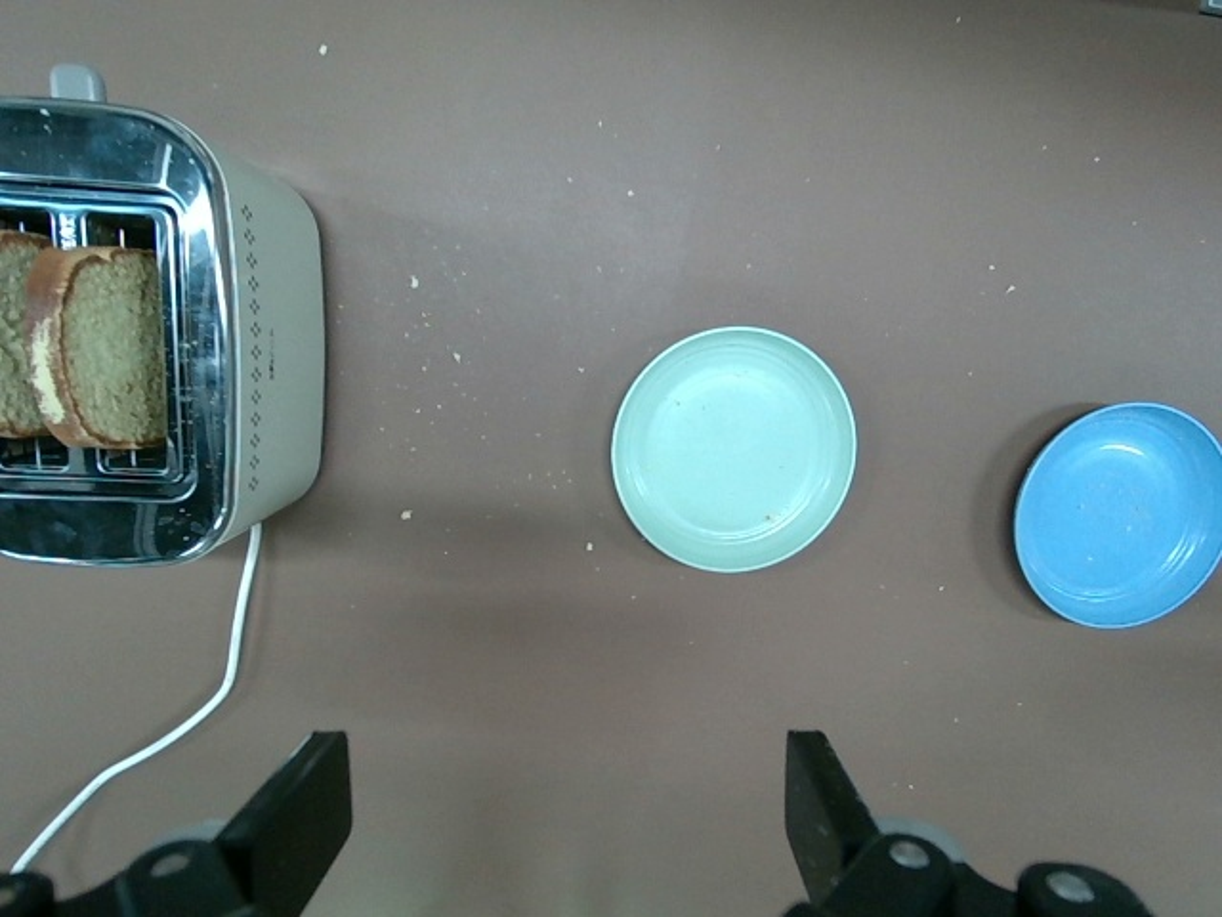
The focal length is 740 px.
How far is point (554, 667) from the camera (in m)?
0.63
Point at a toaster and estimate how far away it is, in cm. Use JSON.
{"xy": [96, 172], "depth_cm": 37.7}
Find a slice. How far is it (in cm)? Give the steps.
Position in the image: (96, 333)
Endpoints: (91, 246), (100, 445)
Size in the image = sqrt((100 - 91)^2 + (445 - 246)^2) = 199 px
Physical size: about 9.9 cm
Distance = focal length * physical size / size in the image = 740 * 9.9 / 199 = 36.8 cm
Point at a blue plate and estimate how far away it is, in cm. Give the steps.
Position in the image: (1117, 516)
Endpoints: (1117, 405), (1117, 627)
Size in the image = 627 - 405 = 222 px
Physical size: about 19.5 cm
Distance = focal length * physical size / size in the image = 740 * 19.5 / 222 = 65.0 cm
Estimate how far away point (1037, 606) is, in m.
0.66
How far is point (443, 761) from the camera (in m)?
0.64
